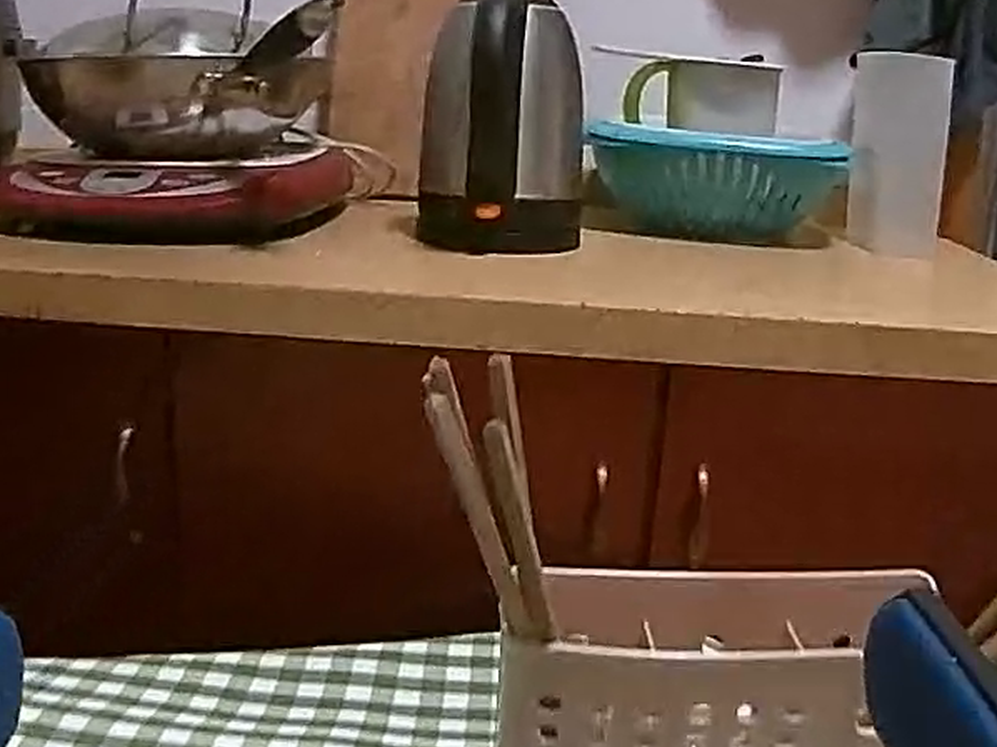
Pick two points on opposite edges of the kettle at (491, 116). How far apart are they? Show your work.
Real span ~ 14.2 cm
Opposite edges: (424, 114), (584, 121)
Span in pixels = sqrt((584 - 424)**2 + (121 - 114)**2) = 160 px
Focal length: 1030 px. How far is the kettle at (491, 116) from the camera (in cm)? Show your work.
Depth = focal length * real span / span in pixels = 1030 * 14.2 / 160 = 91.4 cm
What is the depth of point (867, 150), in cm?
102.7
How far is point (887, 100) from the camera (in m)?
0.996
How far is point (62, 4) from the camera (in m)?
1.271
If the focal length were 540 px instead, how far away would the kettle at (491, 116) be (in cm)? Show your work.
Depth = focal length * real span / span in pixels = 540 * 14.2 / 160 = 47.9 cm
